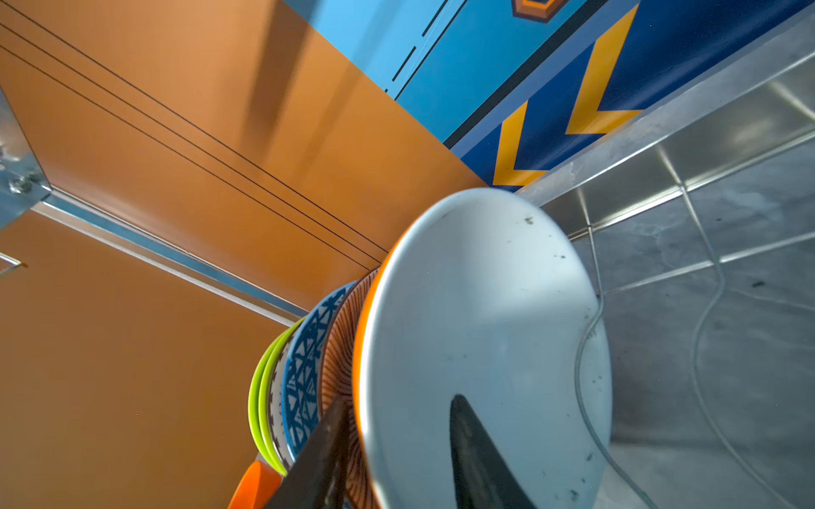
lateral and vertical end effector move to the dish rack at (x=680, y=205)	right: 15.7 centimeters, then up: 3.6 centimeters
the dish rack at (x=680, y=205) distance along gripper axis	9.2 centimeters
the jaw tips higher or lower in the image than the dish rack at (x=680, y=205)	lower
